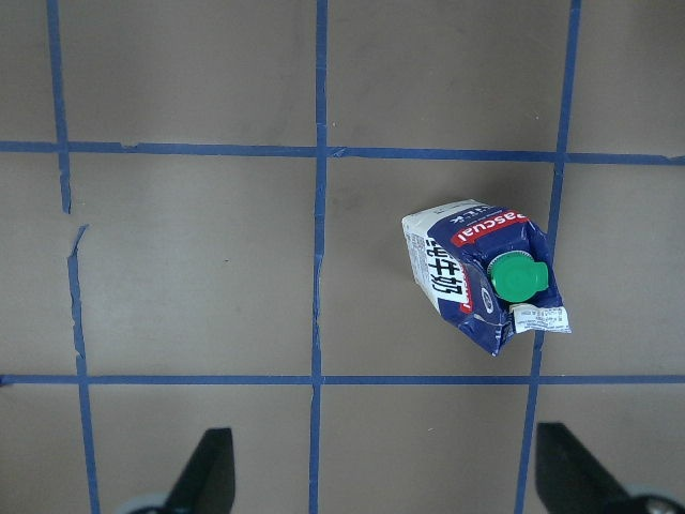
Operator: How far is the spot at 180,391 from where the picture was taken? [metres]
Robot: 0.527 m
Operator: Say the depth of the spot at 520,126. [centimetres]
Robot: 48.4 cm
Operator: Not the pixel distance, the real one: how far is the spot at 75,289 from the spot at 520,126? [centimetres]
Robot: 46.9 cm
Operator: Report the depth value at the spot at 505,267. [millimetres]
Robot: 317 mm
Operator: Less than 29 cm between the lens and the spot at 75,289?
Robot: No
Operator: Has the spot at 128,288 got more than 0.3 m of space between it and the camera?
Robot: Yes
